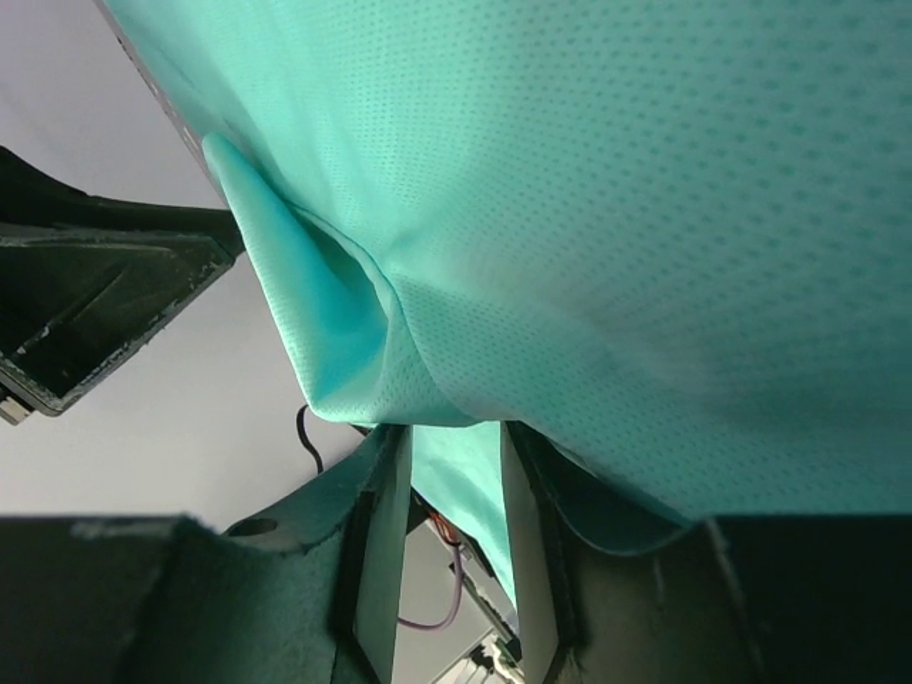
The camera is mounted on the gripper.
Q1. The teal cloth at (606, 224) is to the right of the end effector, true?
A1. Yes

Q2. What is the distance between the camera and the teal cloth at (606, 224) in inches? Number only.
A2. 2.9

